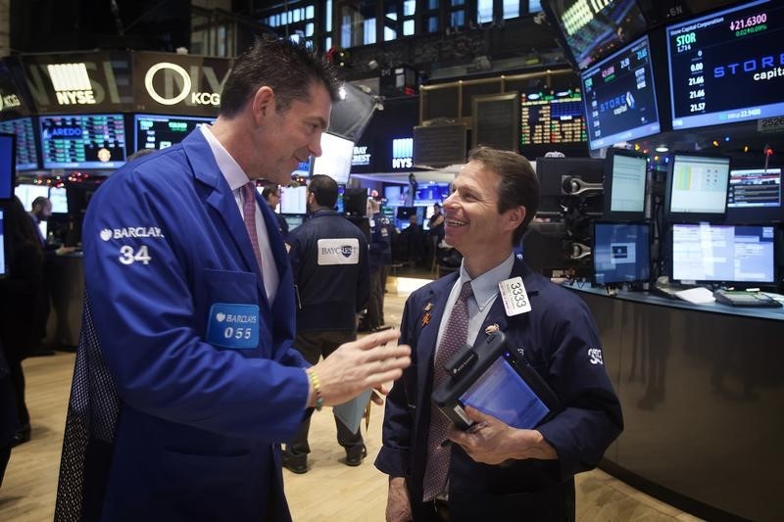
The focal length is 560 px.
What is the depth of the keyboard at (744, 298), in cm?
308.2
